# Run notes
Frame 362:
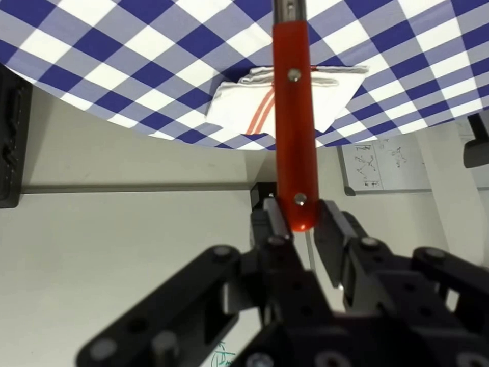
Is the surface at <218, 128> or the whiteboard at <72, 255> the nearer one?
The surface at <218, 128>
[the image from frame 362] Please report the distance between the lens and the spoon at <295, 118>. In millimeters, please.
Around 163 mm
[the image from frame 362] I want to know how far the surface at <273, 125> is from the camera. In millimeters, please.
Around 596 mm
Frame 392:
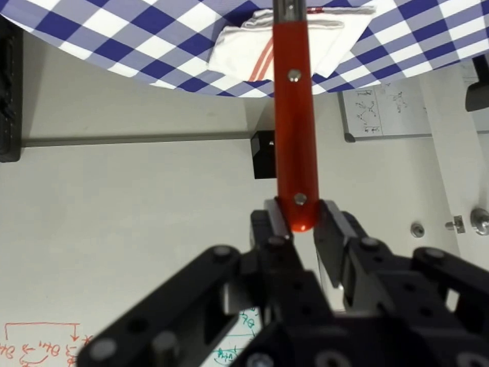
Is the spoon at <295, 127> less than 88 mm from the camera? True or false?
False
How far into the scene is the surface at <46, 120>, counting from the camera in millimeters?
Around 1252 mm
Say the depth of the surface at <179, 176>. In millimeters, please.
Around 1286 mm
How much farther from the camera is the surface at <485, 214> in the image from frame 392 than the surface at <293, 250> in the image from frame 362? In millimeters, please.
1283 mm
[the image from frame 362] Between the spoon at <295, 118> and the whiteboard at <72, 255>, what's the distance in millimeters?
Around 1183 mm
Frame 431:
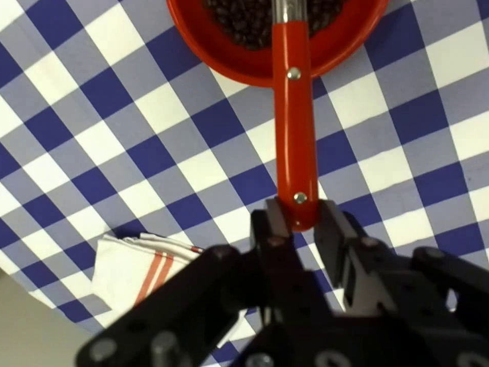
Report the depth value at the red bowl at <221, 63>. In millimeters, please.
Around 296 mm
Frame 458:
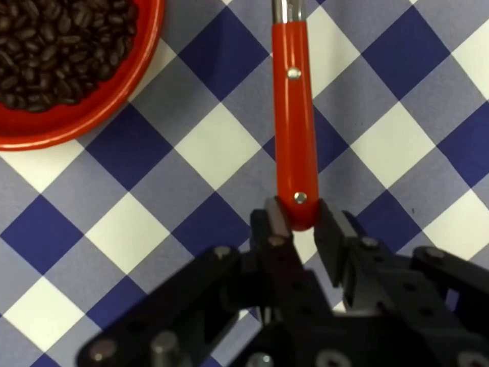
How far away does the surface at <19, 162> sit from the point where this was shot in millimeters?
Around 244 mm
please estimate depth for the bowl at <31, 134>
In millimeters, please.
Around 194 mm
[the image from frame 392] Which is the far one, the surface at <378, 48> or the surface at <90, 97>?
The surface at <90, 97>
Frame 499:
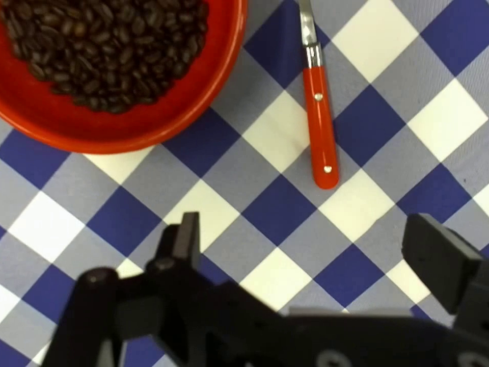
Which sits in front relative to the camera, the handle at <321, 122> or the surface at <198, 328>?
The surface at <198, 328>
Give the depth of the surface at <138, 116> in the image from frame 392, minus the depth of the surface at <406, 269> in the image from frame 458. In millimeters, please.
1194 mm
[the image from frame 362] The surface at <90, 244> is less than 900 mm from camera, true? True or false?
False
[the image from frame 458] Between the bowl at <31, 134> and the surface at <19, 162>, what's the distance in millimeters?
Around 63 mm
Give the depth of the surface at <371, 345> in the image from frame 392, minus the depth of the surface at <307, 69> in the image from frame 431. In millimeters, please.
-71 mm
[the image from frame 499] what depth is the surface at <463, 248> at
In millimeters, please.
Around 132 mm
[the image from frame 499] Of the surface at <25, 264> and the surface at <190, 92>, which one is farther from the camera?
The surface at <25, 264>
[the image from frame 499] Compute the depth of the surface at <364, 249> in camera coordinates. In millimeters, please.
Around 300 mm
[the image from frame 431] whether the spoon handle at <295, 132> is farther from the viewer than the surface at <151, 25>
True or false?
False
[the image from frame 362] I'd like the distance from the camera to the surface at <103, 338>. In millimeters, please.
Around 83 mm
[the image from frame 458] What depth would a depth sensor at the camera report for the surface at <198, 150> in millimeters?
Around 249 mm
